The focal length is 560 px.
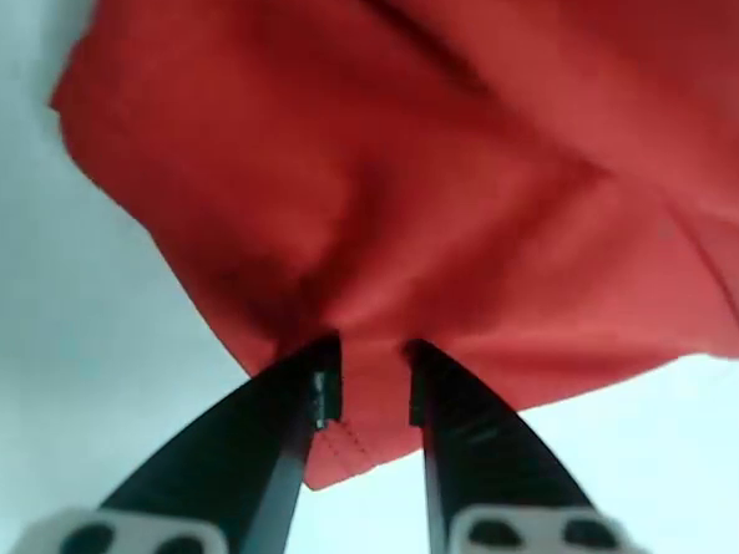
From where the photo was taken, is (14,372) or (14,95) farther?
(14,372)

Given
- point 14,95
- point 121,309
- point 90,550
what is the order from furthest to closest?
point 121,309 > point 14,95 > point 90,550

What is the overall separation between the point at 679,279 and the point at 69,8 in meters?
0.13

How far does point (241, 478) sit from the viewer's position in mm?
88

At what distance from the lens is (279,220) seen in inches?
4.72

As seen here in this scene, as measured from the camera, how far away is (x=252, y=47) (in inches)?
4.17

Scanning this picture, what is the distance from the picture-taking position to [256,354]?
0.422 feet

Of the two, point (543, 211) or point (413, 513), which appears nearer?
point (543, 211)

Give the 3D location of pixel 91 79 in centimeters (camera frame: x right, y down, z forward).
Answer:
(-5.1, -3.6, 10.4)

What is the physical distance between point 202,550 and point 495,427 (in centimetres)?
5.2

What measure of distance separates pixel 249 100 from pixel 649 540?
15.0 centimetres

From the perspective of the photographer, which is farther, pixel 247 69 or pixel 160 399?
pixel 160 399

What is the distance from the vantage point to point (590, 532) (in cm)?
7.5

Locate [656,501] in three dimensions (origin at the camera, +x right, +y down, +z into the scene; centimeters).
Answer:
(7.4, 5.8, 14.5)

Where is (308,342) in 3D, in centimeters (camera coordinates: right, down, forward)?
(-1.4, 1.5, 12.8)

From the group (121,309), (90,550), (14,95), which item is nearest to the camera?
(90,550)

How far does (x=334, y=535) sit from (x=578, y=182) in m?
0.11

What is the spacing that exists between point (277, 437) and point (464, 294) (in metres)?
0.05

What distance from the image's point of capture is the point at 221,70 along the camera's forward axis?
0.350 feet

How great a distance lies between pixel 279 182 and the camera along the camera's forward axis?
0.383 feet

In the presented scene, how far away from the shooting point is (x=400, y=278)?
0.12 m

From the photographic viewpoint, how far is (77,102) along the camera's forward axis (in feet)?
0.35

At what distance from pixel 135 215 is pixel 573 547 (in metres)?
0.10
